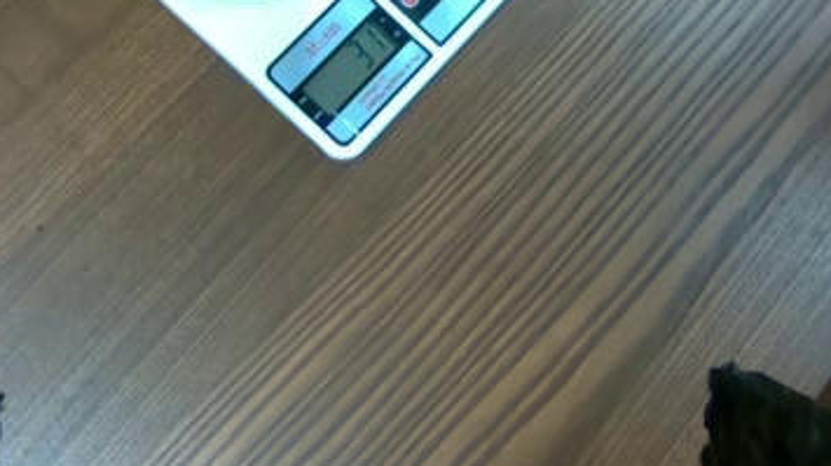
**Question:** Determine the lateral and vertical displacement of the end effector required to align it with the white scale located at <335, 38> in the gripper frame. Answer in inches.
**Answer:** 0.6 to the left / 2.1 down

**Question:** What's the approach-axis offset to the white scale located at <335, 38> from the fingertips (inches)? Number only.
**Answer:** 11.5

